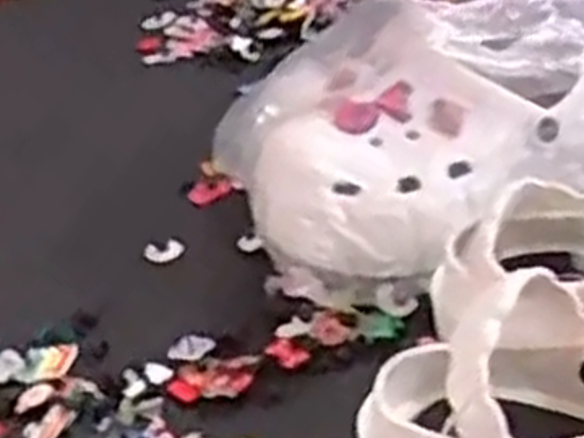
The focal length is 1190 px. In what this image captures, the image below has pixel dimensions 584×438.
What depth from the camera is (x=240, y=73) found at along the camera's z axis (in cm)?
104.1

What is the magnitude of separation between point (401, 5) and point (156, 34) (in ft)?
1.168

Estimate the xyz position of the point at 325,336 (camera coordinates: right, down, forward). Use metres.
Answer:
(0.020, 0.069, 0.698)

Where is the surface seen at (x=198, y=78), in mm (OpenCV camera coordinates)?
(-82, -123, 1056)

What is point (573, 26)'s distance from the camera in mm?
803

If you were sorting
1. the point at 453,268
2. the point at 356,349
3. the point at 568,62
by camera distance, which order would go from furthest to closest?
the point at 568,62, the point at 356,349, the point at 453,268

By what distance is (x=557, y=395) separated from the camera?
21.66 inches

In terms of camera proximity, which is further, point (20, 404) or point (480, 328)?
point (20, 404)

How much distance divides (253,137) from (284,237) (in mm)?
81

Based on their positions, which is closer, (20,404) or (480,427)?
(480,427)

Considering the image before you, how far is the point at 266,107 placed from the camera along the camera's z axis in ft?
2.556

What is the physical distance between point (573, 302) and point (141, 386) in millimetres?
262

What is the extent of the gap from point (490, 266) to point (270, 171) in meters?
0.196

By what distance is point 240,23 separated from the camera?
1.099 meters

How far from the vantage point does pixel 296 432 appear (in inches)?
24.93

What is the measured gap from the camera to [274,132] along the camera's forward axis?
0.756 meters

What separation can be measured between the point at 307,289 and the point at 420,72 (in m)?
0.157

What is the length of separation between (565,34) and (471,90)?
97mm

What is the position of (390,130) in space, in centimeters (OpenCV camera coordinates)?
(6.0, -5.4, 72.7)

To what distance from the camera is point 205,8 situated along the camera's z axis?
114.1 centimetres

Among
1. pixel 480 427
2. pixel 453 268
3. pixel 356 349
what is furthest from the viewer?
pixel 356 349

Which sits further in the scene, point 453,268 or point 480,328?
point 453,268

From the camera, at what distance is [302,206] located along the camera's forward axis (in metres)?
0.711
